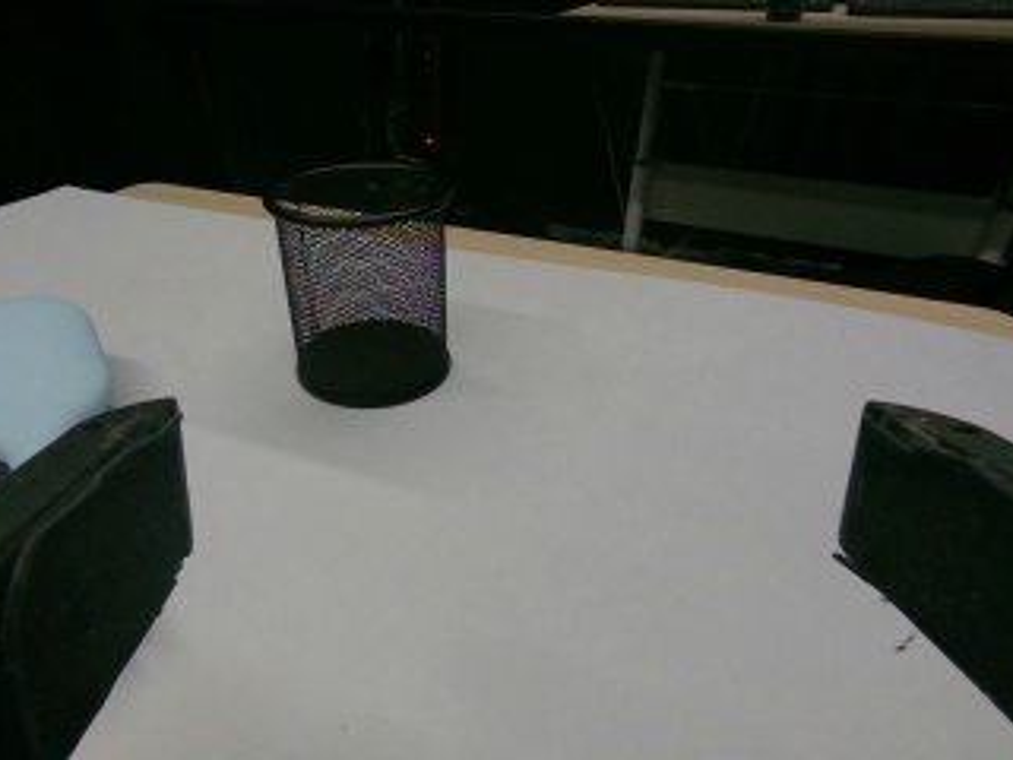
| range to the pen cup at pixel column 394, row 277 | 31 cm |
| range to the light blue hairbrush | 31 cm |
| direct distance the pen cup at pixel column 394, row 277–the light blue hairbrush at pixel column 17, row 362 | 17 cm |
